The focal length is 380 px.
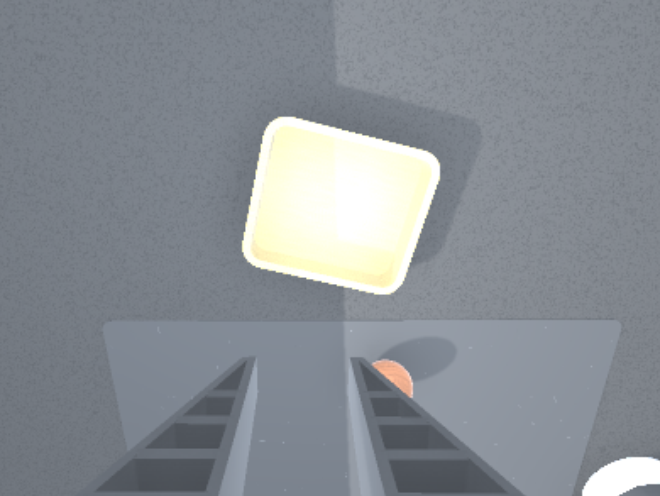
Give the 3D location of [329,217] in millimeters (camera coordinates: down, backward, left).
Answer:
(-24, -296, 1)

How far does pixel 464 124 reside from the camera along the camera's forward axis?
283 mm

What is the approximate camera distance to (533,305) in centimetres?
33.2

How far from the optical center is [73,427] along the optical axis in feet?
1.15

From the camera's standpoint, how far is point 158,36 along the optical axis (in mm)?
253

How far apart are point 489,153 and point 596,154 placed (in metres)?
0.08

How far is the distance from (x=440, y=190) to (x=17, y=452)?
46.7cm

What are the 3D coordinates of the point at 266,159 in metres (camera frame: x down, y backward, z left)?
(-0.059, -0.255, 0.043)

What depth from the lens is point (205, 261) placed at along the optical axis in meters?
0.30

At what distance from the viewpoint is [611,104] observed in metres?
0.28

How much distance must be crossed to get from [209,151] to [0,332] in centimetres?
24.8

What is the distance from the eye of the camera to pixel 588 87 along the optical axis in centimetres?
27.9

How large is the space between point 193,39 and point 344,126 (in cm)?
11.8

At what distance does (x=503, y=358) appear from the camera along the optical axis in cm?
34.7

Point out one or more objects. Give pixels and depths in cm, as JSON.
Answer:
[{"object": "tray", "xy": [337, 205], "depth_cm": 29.3}]
